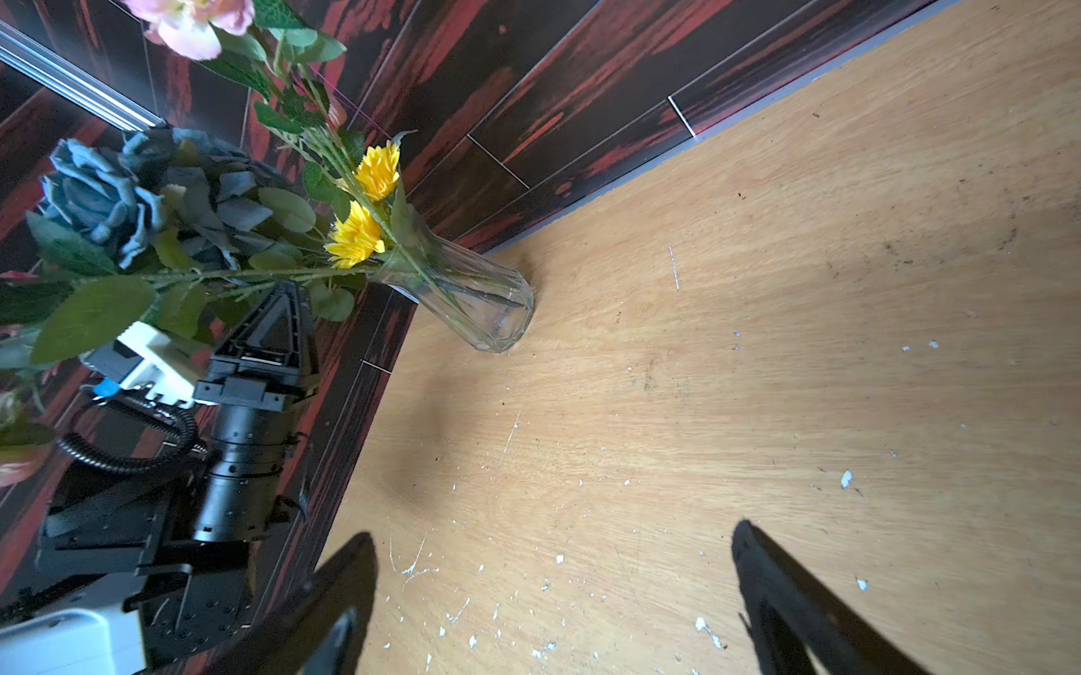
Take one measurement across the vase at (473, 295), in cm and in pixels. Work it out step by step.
Physical span ≈ 17.9 cm
Endpoints: (391, 245), (526, 328)
Span in the image = √((526 - 391)² + (328 - 245)²) = 158 px
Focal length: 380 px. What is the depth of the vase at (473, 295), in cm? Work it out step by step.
Distance from the camera = focal length × physical span / span in the image = 380 × 17.9 / 158 = 43.1 cm
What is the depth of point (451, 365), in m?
0.585
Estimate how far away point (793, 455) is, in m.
0.222
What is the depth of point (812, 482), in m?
0.211
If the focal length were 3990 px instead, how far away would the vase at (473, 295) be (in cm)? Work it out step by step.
Distance from the camera = focal length × physical span / span in the image = 3990 × 17.9 / 158 = 452.0 cm
